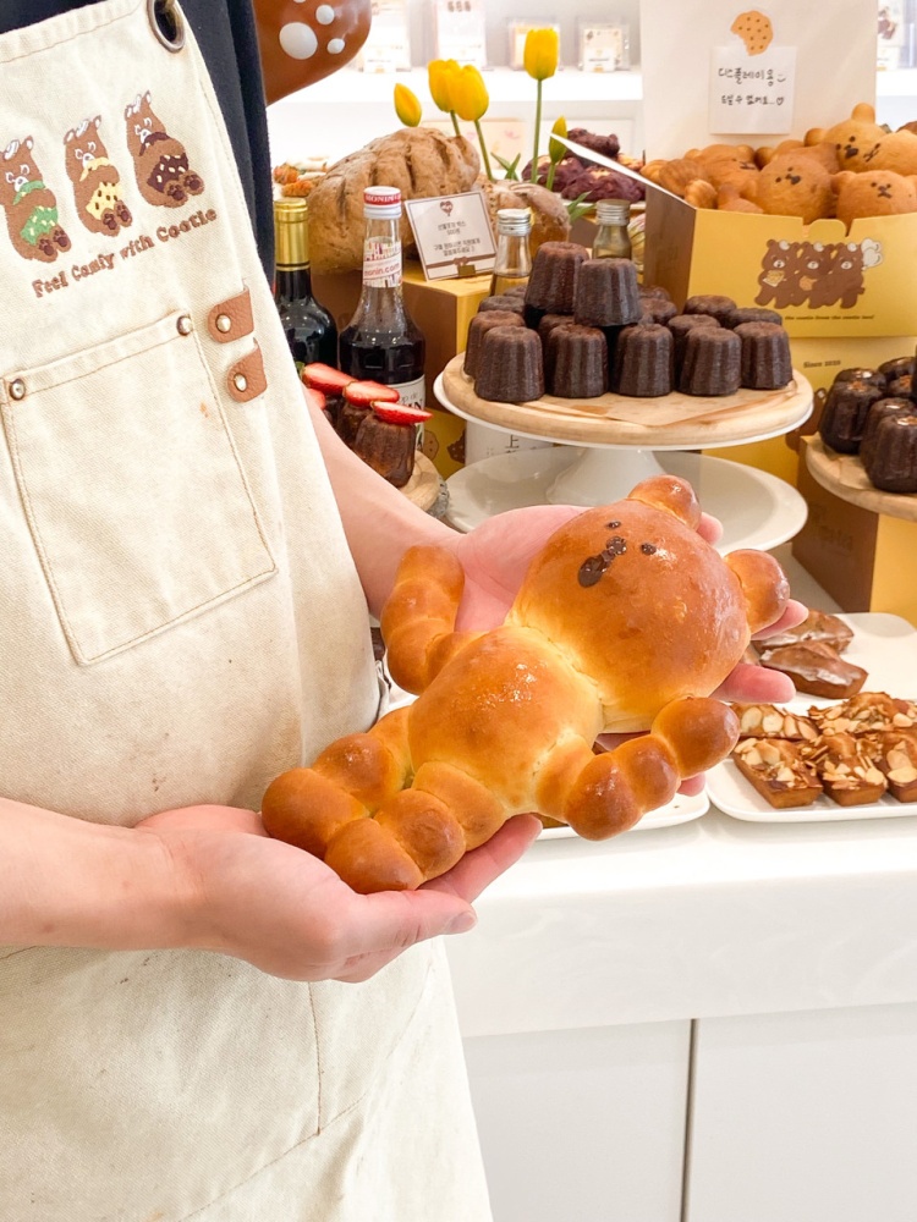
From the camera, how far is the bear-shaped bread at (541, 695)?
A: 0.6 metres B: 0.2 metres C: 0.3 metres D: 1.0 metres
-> D
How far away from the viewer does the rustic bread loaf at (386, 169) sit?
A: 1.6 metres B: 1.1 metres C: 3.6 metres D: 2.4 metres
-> A
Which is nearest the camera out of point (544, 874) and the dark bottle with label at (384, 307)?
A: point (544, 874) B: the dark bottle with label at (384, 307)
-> A
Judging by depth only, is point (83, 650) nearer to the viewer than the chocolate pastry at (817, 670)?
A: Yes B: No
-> A
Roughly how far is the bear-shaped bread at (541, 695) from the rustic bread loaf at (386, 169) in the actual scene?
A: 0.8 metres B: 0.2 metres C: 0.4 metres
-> A
